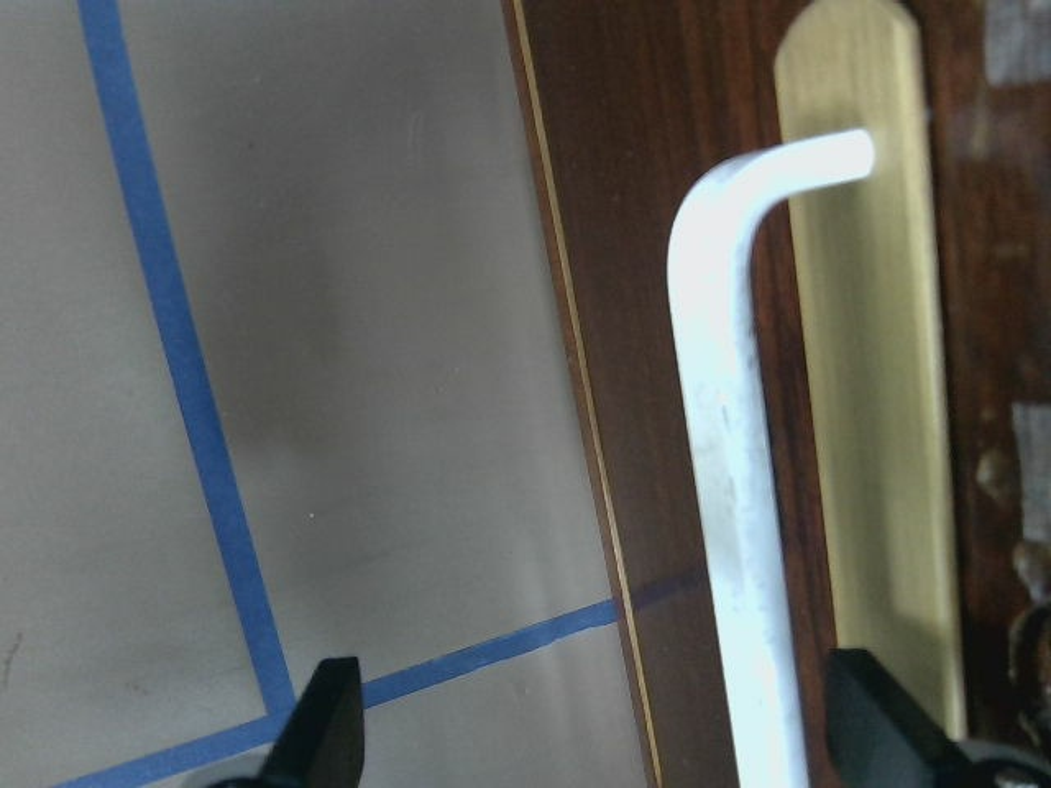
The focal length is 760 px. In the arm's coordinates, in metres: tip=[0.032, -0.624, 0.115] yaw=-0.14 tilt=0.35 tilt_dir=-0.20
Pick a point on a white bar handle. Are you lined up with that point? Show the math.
White bar handle: at (731, 494)
Going straight down, the gripper lands at: (454, 521)
Gap right in the image ≈ 0.009 m
Gap up in the image ≈ 0.047 m
Image right, in the arm's axes = (cos(yaw), sin(yaw)) = (cos(-0.14), sin(-0.14)) = (0.990, -0.140)
Image up, in the arm's axes = (-sin(yaw), cos(yaw)) = (0.140, 0.990)
Move = gap right * image right + gap up * image up = 0.009 * (0.990, -0.140) + 0.047 * (0.140, 0.990) = (0.015, 0.045) m
New position = tip + move = (0.032, -0.624) + (0.015, 0.045) = (0.047, -0.579) m
Distance to move = sqrt(0.015^2 + 0.045^2) = 0.047 m
Lined up (within 0.02 m)? 0.047 >= 0.02, so no
